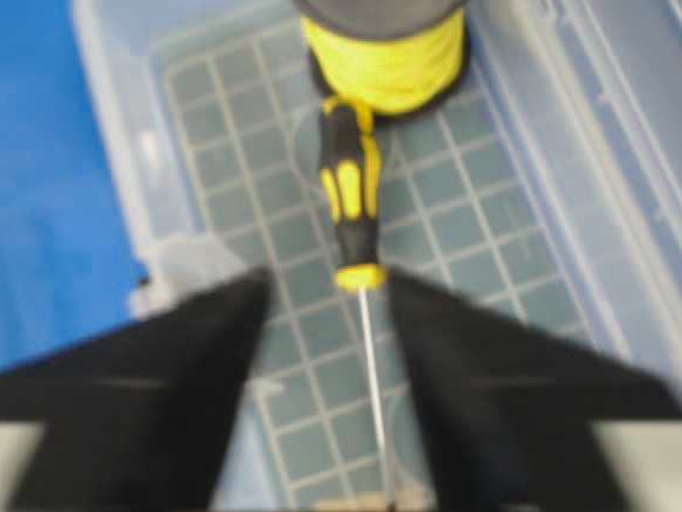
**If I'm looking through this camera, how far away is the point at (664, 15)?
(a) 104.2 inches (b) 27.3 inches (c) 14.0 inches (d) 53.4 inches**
c

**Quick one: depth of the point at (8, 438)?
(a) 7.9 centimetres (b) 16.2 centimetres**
a

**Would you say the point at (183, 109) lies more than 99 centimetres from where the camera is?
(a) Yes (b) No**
b

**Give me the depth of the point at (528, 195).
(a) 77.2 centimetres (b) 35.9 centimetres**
b

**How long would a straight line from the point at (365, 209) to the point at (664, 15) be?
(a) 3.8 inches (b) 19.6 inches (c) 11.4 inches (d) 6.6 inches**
d

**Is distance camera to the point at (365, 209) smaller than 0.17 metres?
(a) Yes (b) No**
b

